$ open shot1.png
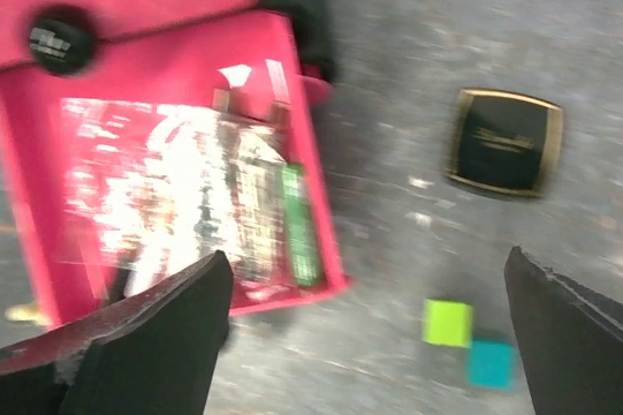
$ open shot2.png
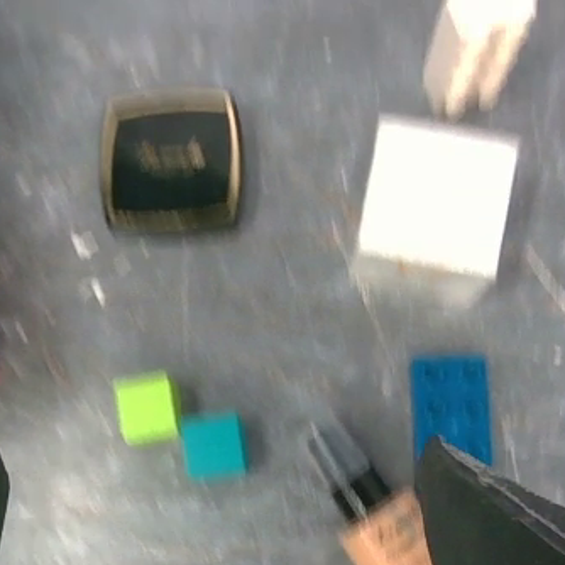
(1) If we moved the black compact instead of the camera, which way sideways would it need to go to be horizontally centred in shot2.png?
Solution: right
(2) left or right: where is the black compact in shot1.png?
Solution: right
